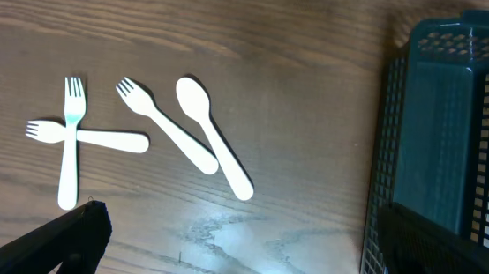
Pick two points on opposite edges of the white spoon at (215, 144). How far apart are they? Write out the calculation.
Physical size ≈ 16.4 cm
Edge pixels: (182, 77), (244, 200)
Size in the image = √((244 - 182)² + (200 - 77)²) = 138 px
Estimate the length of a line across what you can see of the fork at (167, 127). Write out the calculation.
Physical size ≈ 16.1 cm
Edge pixels: (120, 82), (215, 172)
Size in the image = √((215 - 120)² + (172 - 82)²) = 131 px
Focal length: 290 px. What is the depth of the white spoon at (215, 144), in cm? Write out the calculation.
Distance = focal length · physical size / size in the image = 290 · 16.4 / 138 = 34.5 cm
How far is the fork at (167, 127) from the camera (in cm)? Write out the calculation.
Distance = focal length · physical size / size in the image = 290 · 16.1 / 131 = 35.6 cm
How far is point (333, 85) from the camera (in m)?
0.34
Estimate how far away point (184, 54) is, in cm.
35.3
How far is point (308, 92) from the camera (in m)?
0.34
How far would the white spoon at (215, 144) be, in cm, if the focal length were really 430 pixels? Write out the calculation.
Distance = focal length · physical size / size in the image = 430 · 16.4 / 138 = 51.1 cm
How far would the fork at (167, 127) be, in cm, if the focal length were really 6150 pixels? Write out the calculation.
Distance = focal length · physical size / size in the image = 6150 · 16.1 / 131 = 755.8 cm
